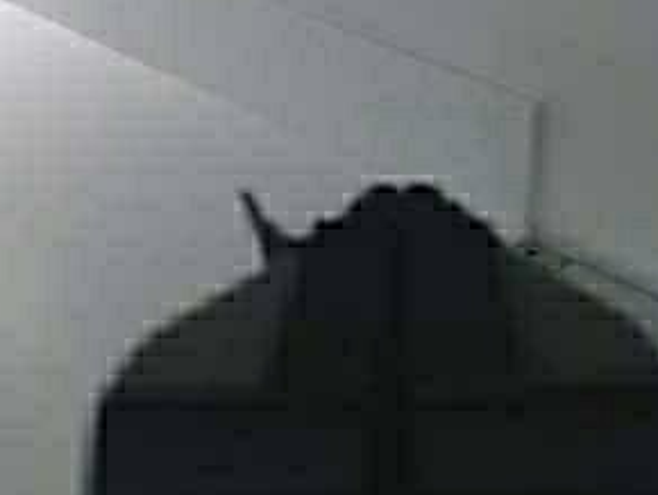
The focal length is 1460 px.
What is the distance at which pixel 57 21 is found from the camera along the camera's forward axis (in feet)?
3.989

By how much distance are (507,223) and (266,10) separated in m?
0.236

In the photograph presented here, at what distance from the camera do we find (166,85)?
1124 mm

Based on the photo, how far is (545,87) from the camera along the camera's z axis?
0.884 metres

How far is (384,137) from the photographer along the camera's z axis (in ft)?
3.250

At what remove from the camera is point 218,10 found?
1.063 metres

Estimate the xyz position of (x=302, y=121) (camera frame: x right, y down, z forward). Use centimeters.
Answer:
(-1.9, -9.0, 104.4)

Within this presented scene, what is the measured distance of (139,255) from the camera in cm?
93.3

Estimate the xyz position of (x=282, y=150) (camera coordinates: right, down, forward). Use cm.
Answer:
(-3.3, -6.9, 103.9)

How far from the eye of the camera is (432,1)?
3.022 feet

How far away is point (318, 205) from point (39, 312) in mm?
198

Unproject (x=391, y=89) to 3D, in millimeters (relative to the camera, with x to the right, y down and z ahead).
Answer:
(41, -105, 969)

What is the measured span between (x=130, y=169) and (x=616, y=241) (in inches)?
13.44

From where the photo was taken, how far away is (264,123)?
107.0 cm

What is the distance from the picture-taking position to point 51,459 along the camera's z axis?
778 mm
